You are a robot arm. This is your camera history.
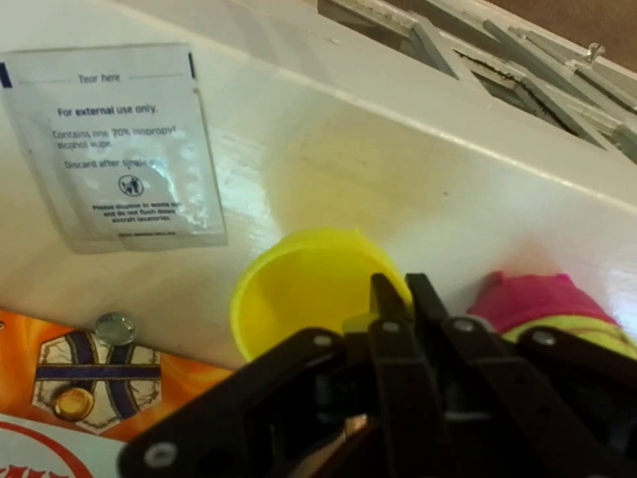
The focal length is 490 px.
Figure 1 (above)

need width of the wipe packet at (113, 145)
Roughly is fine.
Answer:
about 3 inches
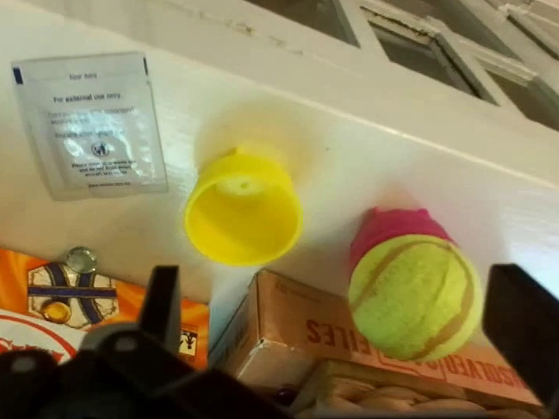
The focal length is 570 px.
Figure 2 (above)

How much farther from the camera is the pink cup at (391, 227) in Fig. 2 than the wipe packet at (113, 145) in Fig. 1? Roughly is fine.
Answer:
5 inches
